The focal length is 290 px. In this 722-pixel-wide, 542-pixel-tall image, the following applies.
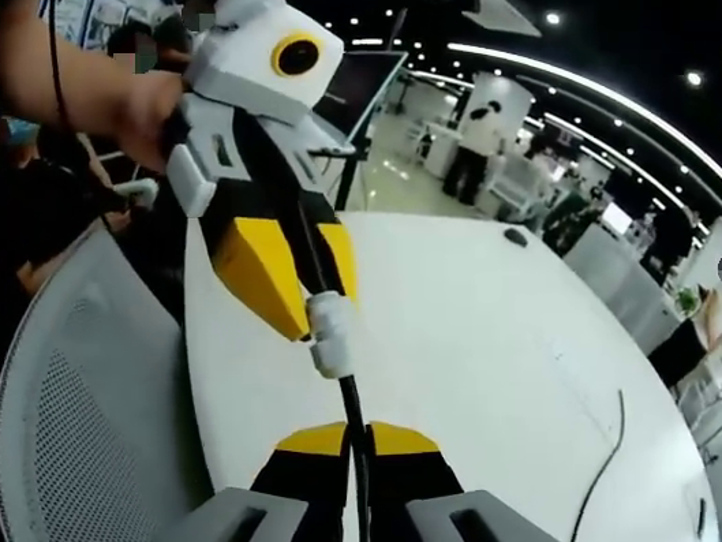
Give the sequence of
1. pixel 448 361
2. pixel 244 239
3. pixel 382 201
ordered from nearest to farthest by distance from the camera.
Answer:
pixel 244 239, pixel 448 361, pixel 382 201

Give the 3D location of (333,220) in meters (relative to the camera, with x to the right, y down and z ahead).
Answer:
(-0.013, -0.025, 0.142)

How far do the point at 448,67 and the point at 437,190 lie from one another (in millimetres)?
3265

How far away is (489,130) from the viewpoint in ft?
9.569

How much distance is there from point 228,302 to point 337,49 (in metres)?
0.326

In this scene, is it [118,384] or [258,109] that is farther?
[118,384]

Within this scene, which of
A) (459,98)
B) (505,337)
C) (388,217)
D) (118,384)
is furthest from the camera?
(459,98)

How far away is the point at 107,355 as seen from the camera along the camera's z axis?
0.169m

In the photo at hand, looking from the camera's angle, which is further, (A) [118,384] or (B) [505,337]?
(B) [505,337]

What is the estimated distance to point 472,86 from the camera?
14.415 feet

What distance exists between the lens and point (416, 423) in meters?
0.294

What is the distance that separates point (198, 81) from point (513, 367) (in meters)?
0.516

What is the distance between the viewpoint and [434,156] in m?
3.850

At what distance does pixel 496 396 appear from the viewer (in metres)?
0.352

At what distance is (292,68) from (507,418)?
440 millimetres

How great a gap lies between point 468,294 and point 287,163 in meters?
0.475

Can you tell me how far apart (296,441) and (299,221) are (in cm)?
9.2

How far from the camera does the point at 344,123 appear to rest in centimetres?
56.1

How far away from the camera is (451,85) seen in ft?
15.370

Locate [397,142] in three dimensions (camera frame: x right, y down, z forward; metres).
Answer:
(0.634, -2.160, 4.509)

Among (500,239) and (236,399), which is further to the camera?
(500,239)

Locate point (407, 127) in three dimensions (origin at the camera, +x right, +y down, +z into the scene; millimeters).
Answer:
(822, -2487, 4541)

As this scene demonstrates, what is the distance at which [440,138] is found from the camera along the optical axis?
3705mm
